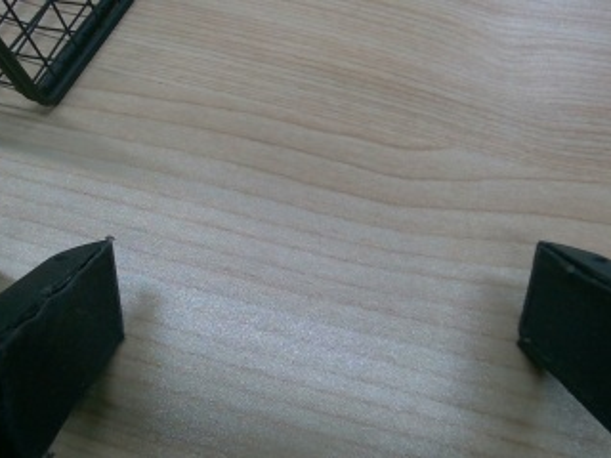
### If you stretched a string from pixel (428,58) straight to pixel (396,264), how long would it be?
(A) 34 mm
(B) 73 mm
B

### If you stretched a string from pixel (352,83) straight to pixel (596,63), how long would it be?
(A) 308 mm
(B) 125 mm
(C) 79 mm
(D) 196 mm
C

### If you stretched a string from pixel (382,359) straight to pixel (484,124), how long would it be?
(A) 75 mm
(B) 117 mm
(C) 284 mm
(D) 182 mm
A

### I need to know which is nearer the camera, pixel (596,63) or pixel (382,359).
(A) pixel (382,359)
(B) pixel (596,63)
A

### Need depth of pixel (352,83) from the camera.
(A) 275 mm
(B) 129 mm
B

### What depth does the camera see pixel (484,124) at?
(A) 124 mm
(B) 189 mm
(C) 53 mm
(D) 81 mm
A

